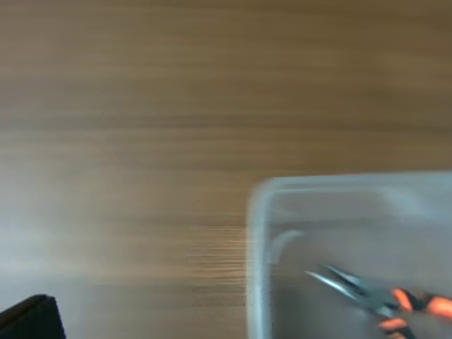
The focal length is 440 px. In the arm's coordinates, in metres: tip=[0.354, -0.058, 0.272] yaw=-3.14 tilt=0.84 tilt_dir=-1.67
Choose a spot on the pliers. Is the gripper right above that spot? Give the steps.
Pliers: pixel (387, 302)
Going straight down, the gripper lands at: (232, 329)
Offset right in the picture ≈ 0.133 m
Offset up in the picture ≈ 0.023 m
Picture right, in the arm's axes = (cos(yaw), sin(yaw)) = (cos(-3.14), sin(-3.14)) = (-1.000, -0.002)
Picture up, in the arm's axes = (-sin(yaw), cos(yaw)) = (0.002, -1.000)
Move = offset right × picture right + offset up × picture up = 0.133 × (-1.000, -0.002) + 0.023 × (0.002, -1.000) = (-0.133, -0.023) m
New position = tip + move = (0.354, -0.058) + (-0.133, -0.023) = (0.221, -0.081) m
Distance to move = √((-0.133)² + (-0.023)²) = 0.135 m
Lined up (within 0.02 m)? 0.135 ≥ 0.02, so no
